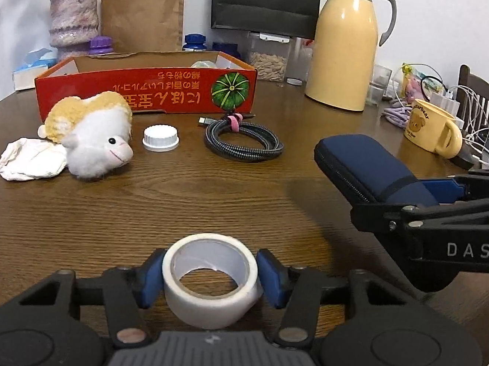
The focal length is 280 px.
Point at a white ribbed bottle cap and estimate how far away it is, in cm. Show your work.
Pixel: (160, 139)
Edges: (143, 138), (179, 138)
Size in the image = 179 − 143 = 36 px
Physical size ≈ 4.0 cm
Distance = focal length × physical size ÷ size in the image = 280 × 4.0 ÷ 36 = 31.1 cm
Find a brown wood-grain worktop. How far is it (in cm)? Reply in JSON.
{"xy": [103, 214], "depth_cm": 20.4}
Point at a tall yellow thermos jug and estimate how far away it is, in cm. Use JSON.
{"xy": [345, 41], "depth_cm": 44.2}
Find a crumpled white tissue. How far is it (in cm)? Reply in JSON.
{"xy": [30, 164], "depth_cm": 23.6}
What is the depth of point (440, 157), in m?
0.380
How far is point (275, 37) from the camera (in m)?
0.584
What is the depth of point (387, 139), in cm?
40.9
